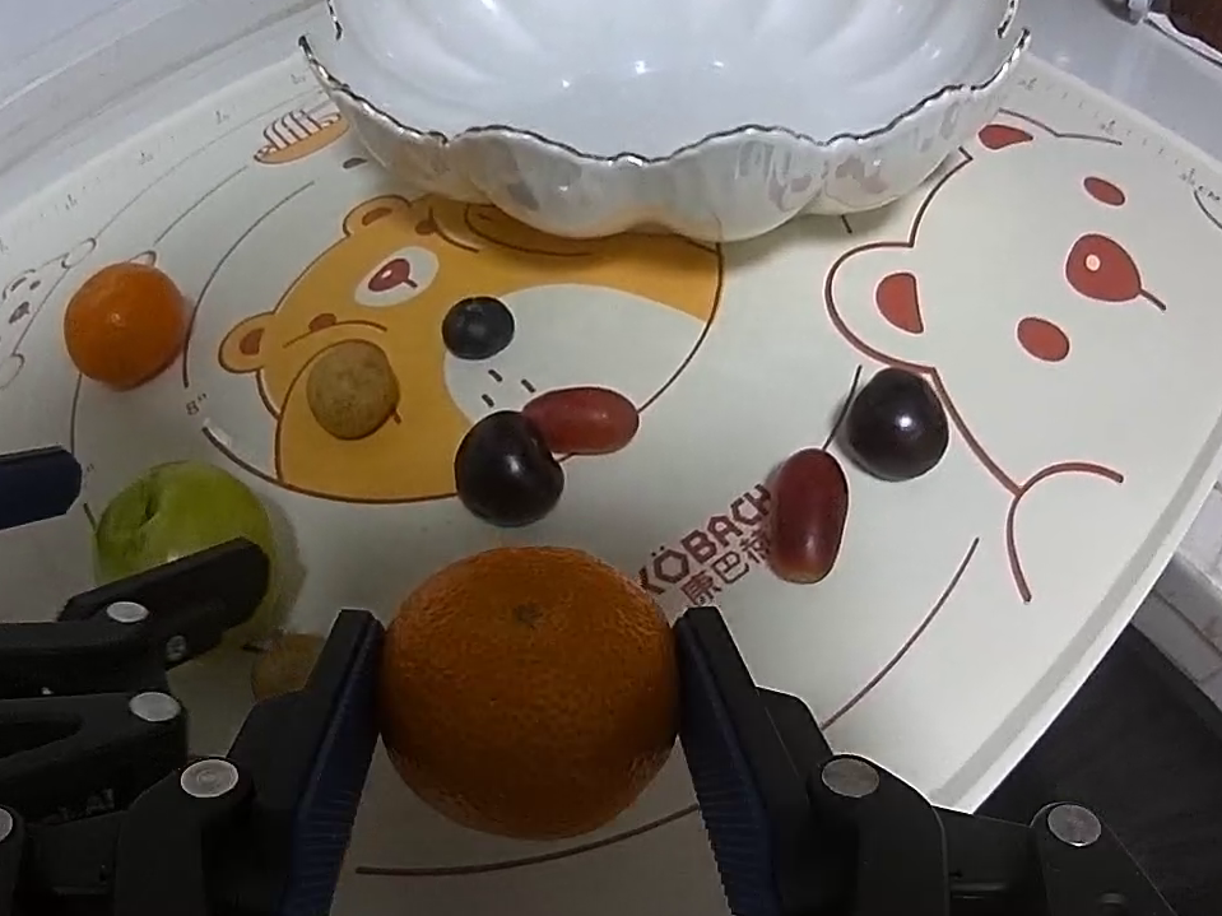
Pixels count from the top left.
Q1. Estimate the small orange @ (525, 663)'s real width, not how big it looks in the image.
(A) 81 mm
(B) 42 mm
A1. B

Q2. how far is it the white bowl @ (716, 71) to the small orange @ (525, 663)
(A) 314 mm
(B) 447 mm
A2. A

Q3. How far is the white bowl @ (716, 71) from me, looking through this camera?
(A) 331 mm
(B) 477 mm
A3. A

